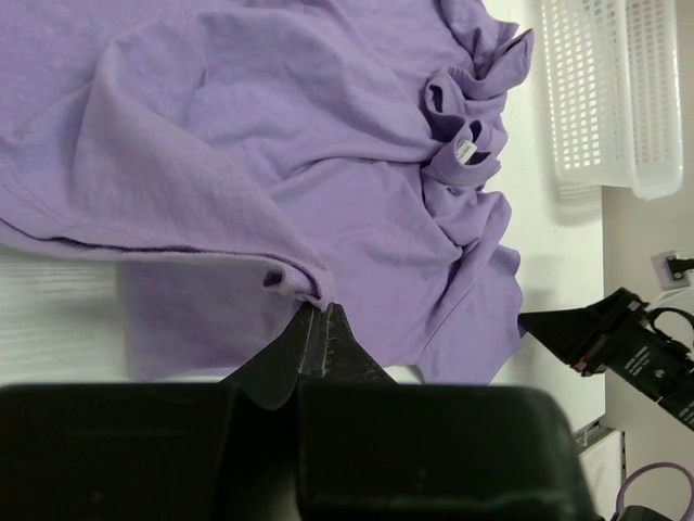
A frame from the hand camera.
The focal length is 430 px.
Seen from the camera, which is farther off, point <641, 322> or point <305, 353>? Point <641, 322>.
farther from camera: point <100, 277> than point <517, 365>? Return a boolean. False
Between point <641, 322> and point <565, 248>, how far is it in inches? Roughly is fine. 8 inches.
Give the 3D distance separating point <517, 365> and point <305, 353>. Measure in inches. Roughly is fine. 19 inches.
Along the viewing direction, how far away is point <116, 83> in inches? Roughly is fine. 8 inches.
ok so point <565, 248> and point <88, 224>, which one is further away from the camera in this shot Point <565, 248>.
Not the pixel distance, the real one: how far is point <100, 277> from point <116, 83> in inches? Roughly is fine. 4 inches.
